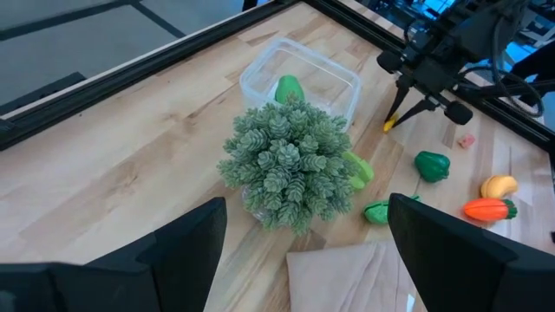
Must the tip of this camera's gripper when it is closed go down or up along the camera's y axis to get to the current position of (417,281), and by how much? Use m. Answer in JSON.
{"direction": "down", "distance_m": 0.019}

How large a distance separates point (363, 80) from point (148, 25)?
1.768 m

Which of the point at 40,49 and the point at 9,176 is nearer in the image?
the point at 9,176

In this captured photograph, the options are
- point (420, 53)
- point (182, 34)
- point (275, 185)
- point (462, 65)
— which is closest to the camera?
point (275, 185)

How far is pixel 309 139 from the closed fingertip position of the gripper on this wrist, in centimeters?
16.5

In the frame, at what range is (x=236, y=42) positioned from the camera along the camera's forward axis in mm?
554

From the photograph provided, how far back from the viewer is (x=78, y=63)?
1492 mm

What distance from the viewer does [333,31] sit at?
0.702 m

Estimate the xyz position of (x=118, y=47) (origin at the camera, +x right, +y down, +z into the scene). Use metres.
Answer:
(-0.959, -0.661, 1.646)

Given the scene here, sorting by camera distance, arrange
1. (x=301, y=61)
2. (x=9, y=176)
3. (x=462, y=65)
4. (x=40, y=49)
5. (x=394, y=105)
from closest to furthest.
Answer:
(x=9, y=176)
(x=462, y=65)
(x=394, y=105)
(x=301, y=61)
(x=40, y=49)

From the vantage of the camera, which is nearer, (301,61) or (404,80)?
(404,80)

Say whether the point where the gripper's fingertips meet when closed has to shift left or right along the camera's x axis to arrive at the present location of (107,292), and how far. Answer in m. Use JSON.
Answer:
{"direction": "left", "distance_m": 0.039}

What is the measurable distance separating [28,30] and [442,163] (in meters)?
2.080

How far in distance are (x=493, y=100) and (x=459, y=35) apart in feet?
1.373

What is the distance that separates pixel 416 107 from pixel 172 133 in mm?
413

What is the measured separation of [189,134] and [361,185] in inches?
9.99

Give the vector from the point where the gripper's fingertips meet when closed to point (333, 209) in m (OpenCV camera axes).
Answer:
(0.044, 0.032, 0.178)

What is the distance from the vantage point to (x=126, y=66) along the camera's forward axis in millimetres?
411

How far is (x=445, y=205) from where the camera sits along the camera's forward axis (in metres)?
0.465

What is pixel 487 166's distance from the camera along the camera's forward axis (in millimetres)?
565

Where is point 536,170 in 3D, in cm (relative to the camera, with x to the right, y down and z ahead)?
(56.2, 2.5, 61.0)

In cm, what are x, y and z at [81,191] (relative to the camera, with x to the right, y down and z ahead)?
(-22.2, 3.6, 31.0)

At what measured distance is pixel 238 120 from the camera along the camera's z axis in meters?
0.284

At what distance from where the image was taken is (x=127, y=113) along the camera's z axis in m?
0.384

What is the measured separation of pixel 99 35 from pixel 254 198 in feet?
6.237

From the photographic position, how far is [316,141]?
273 millimetres
